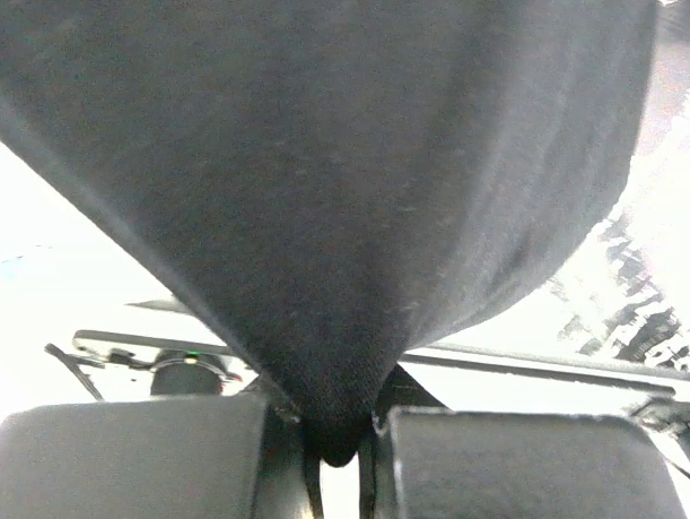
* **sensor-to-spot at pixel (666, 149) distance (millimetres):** 294
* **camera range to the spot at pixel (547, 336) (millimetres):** 418
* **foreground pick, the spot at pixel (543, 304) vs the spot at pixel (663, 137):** spot at pixel (663, 137)
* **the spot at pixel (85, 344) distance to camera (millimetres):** 372
